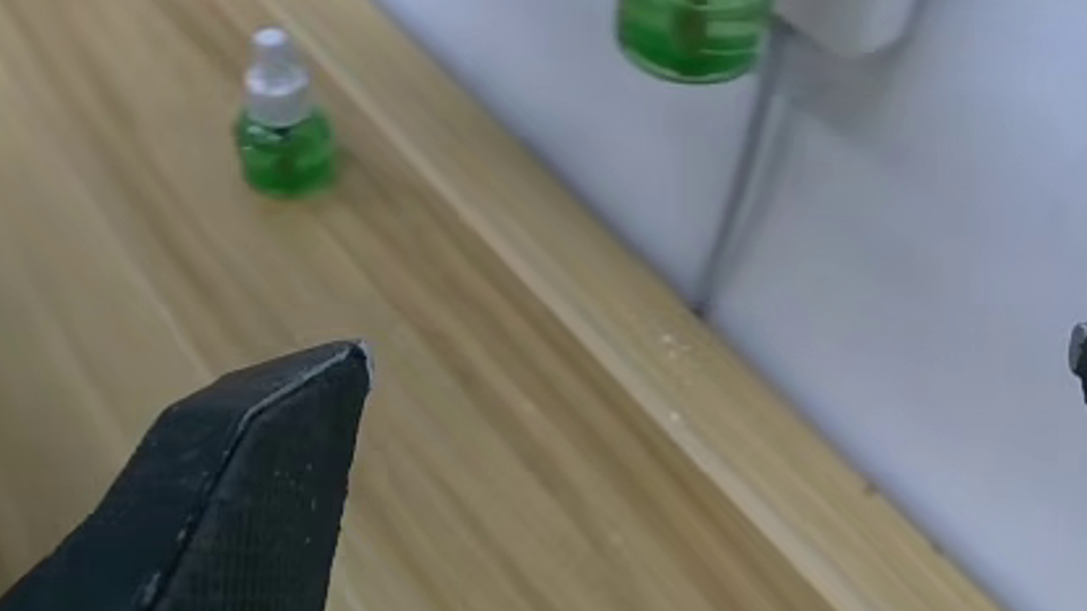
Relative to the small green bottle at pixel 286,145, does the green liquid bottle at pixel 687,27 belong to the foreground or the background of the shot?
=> the foreground
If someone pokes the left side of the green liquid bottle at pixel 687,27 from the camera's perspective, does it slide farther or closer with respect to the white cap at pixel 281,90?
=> farther
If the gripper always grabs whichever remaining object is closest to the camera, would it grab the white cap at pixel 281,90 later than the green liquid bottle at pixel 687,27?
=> yes
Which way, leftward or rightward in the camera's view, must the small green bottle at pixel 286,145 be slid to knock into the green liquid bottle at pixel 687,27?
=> rightward
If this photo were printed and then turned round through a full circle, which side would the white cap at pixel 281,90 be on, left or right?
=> left
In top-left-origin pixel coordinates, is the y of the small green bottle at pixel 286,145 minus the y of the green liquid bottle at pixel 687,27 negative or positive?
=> positive
